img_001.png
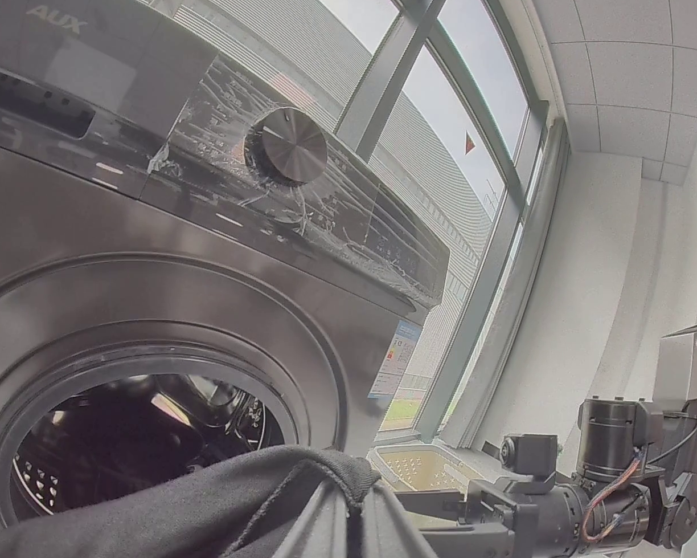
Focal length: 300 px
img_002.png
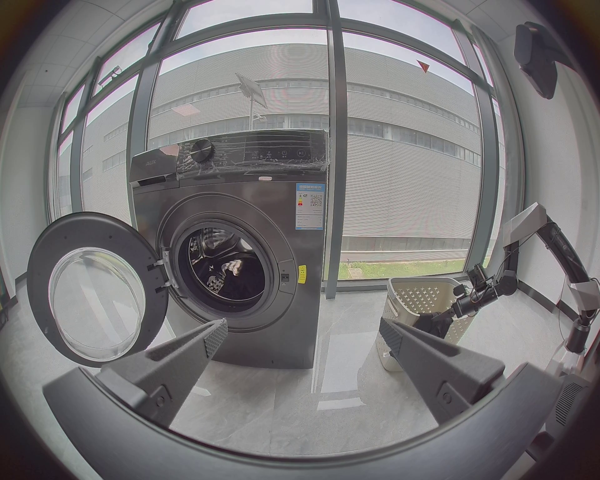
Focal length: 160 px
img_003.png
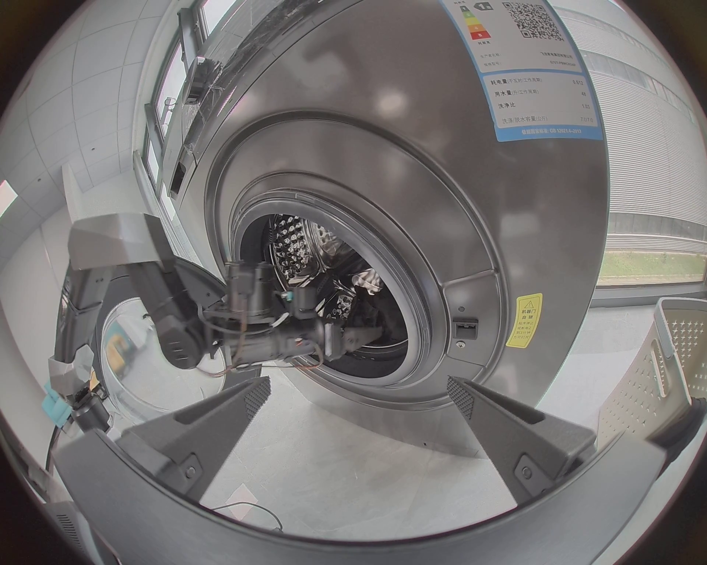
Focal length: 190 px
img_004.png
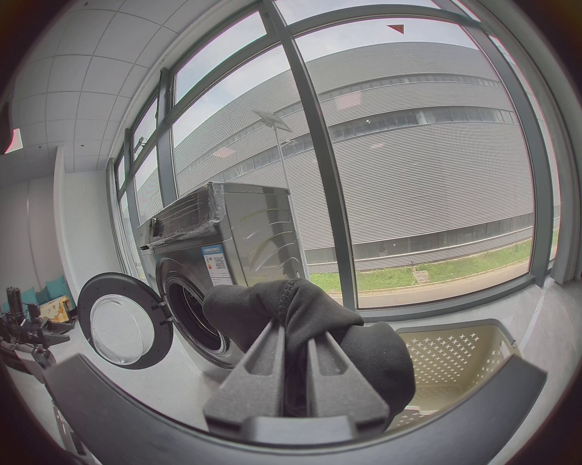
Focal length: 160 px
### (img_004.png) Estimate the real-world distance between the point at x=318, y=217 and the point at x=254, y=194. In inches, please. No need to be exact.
approximately 20 in

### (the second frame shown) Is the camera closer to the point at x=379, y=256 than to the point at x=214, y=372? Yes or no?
no

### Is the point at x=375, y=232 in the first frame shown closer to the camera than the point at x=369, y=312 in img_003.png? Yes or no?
yes

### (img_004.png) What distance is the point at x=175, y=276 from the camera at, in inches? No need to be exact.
approximately 17 in

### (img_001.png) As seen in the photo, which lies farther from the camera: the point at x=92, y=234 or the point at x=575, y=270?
the point at x=575, y=270

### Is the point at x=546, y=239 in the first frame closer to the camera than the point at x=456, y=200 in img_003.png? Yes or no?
no

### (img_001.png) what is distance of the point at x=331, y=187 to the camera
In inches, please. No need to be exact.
approximately 10 in

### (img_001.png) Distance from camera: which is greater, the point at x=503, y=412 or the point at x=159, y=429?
the point at x=503, y=412

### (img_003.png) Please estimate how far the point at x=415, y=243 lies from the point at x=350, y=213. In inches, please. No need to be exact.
approximately 2 in

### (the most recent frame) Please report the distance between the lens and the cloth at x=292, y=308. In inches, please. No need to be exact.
approximately 3 in

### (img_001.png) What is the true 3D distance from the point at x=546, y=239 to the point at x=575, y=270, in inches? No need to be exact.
approximately 14 in

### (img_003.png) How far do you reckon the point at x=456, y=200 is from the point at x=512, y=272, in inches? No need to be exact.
approximately 2 in

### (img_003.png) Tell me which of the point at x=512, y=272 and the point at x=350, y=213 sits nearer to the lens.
the point at x=512, y=272

